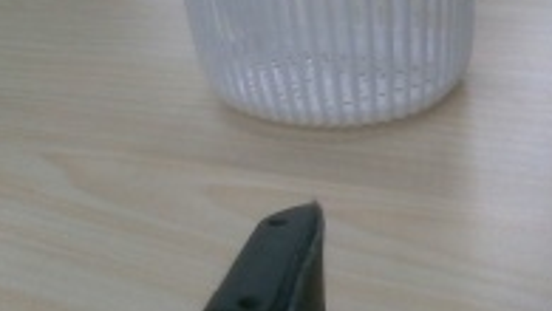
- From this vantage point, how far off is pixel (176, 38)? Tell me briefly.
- The distance from the camera to pixel (176, 38) is 18.7 inches.
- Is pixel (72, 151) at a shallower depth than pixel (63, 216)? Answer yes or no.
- no
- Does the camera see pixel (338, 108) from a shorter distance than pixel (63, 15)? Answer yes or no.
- yes
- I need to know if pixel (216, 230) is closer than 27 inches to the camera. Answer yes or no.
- yes
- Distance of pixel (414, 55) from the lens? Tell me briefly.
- Measured from the camera, pixel (414, 55) is 12.1 inches away.
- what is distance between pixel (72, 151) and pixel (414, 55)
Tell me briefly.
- Straight-line distance, pixel (72, 151) to pixel (414, 55): 7.3 inches.
